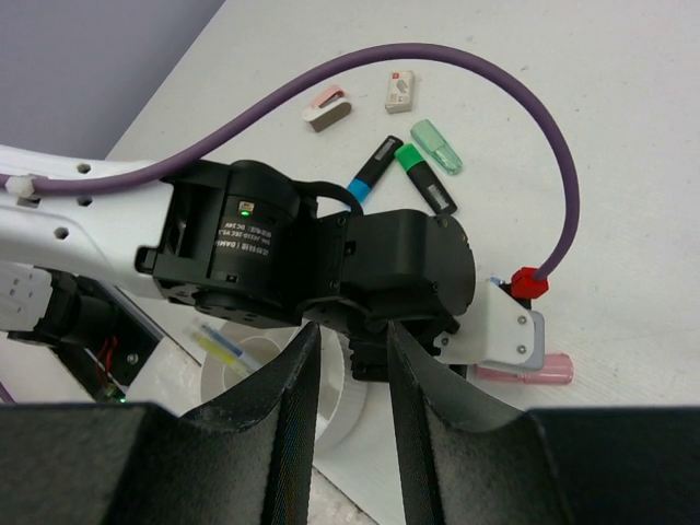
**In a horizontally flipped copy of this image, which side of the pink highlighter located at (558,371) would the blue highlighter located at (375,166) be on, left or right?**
right

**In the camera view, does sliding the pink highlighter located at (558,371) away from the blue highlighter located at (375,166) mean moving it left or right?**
right

